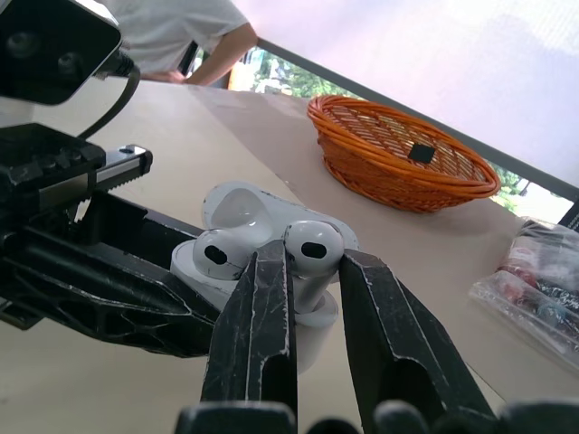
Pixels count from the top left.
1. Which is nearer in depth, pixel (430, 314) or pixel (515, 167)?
Pixel (430, 314).
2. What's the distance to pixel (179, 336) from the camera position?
98 millimeters.
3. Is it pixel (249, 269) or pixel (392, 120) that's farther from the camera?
Pixel (392, 120).
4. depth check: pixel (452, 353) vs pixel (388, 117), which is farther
Pixel (388, 117).
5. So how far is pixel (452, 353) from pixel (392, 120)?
585 millimeters.
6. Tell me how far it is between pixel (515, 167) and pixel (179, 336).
798 millimeters.
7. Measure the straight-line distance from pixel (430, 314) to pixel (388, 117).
577 millimeters.
